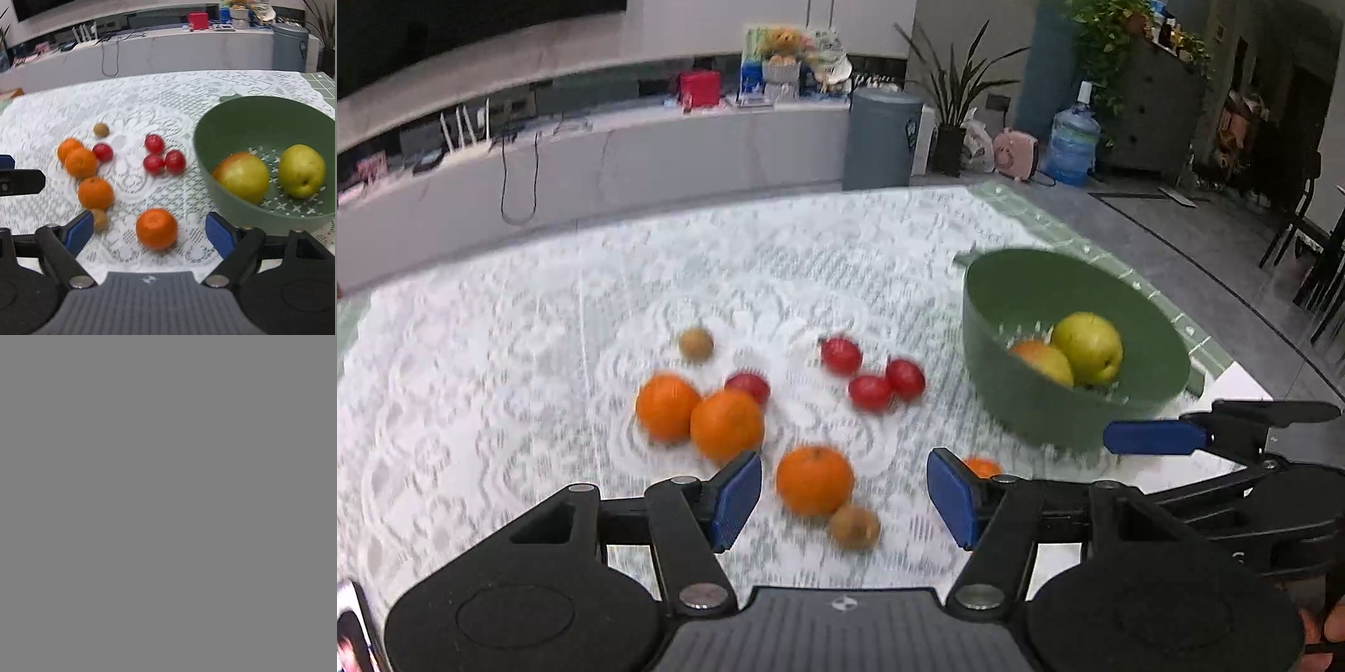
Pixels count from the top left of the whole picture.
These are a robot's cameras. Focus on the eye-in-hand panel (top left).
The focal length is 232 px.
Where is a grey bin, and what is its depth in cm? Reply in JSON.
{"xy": [290, 45], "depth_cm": 109.9}
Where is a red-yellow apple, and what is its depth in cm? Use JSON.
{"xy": [243, 176], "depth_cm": 22.1}
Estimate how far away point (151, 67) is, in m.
1.584
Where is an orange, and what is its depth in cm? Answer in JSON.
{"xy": [156, 228], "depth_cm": 21.8}
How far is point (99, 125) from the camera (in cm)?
39.9
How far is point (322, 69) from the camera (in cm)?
137.0
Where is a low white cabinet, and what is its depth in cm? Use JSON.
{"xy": [153, 48], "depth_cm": 149.0}
